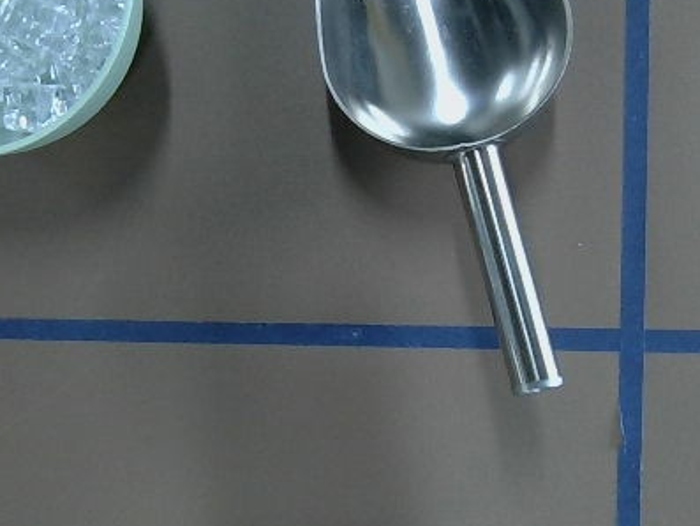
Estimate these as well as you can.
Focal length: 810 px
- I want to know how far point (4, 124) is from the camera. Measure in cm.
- about 33.0cm
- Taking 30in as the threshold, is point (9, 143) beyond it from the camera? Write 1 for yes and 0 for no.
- 0
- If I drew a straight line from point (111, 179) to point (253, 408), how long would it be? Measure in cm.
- about 12.3cm
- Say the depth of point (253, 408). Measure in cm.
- about 36.4cm
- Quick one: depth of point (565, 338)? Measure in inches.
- about 13.8in
